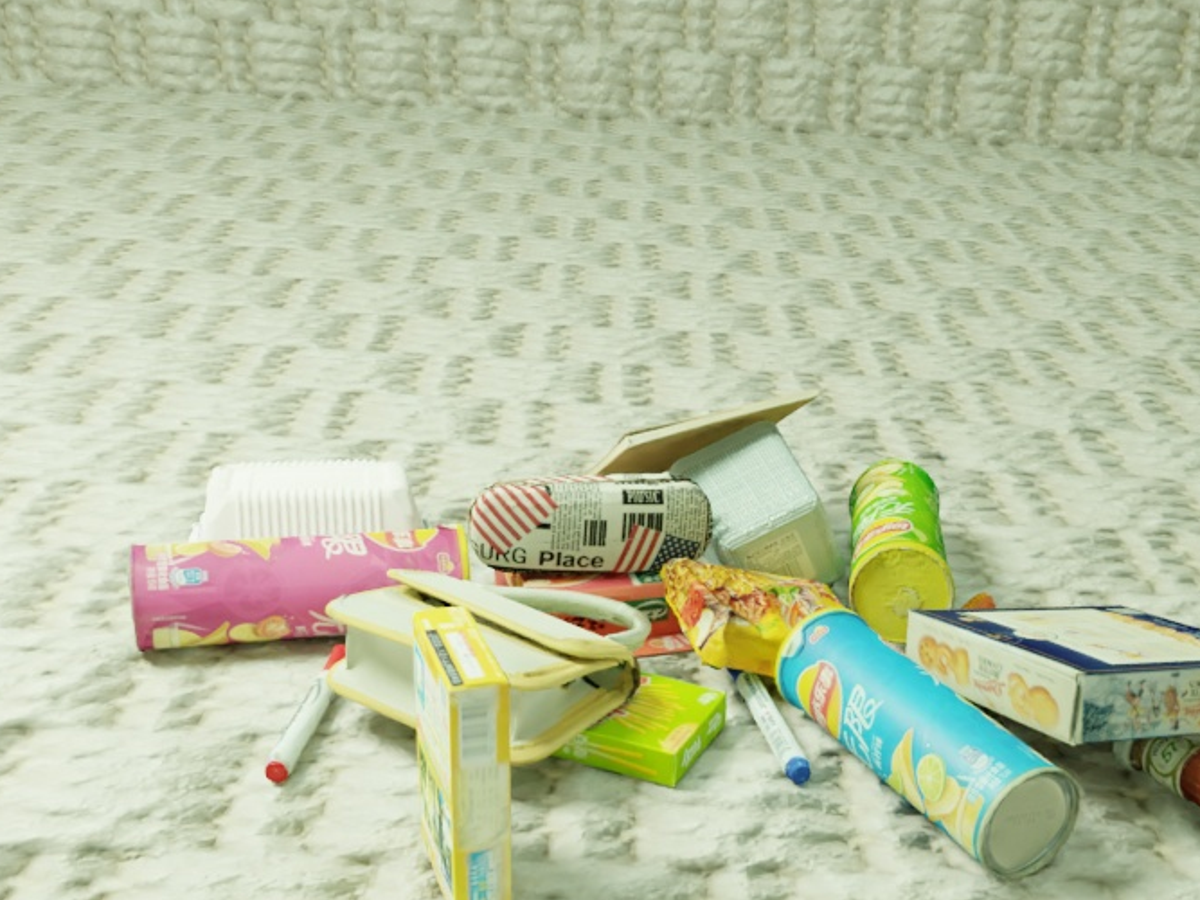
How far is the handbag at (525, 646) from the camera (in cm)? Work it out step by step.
Edge pixels: (325, 610), (634, 655)
Physical span ~ 19.0 cm
Span in the image = sqrt((634 - 325)**2 + (655 - 610)**2) = 312 px
Focal length ~ 1650 px
Depth = focal length * physical span / span in the image = 1650 * 19.0 / 312 = 100.5 cm
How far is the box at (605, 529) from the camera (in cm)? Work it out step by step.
Edge pixels: (469, 522), (712, 522)
Physical span ~ 16.3 cm
Span in the image = 712 - 469 = 243 px
Depth = focal length * physical span / span in the image = 1650 * 16.3 / 243 = 110.7 cm
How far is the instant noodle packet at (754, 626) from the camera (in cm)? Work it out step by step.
Edge pixels: (660, 577), (848, 609)
Physical span ~ 12.6 cm
Span in the image = sqrt((848 - 660)**2 + (609 - 577)**2) = 191 px
Depth = focal length * physical span / span in the image = 1650 * 12.6 / 191 = 108.8 cm
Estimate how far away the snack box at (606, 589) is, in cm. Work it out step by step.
Edge pixels: (500, 572), (672, 655)
Physical span ~ 13.2 cm
Span in the image = sqrt((672 - 500)**2 + (655 - 572)**2) = 191 px
Depth = focal length * physical span / span in the image = 1650 * 13.2 / 191 = 114.0 cm
